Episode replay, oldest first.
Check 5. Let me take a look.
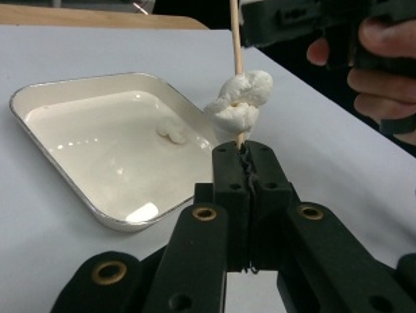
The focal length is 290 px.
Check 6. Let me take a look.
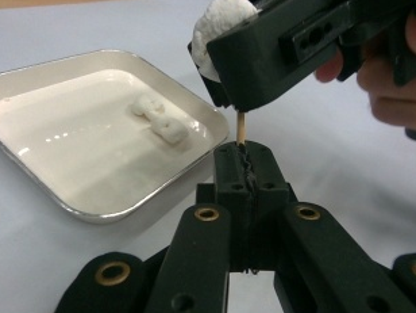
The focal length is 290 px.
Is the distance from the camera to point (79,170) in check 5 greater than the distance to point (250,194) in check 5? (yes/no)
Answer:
yes
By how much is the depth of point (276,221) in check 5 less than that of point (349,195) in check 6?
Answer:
17.8 cm
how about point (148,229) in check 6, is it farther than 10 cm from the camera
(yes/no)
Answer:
yes
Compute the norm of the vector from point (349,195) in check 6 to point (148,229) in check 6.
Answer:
about 18.0 cm
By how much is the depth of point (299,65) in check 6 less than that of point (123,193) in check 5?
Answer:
11.9 cm
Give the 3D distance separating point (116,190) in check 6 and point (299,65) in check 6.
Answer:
about 14.7 cm
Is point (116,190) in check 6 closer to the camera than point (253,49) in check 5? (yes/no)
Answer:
yes
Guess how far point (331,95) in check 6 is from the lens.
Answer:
about 39.3 cm
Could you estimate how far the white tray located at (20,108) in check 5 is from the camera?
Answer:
about 22.0 cm
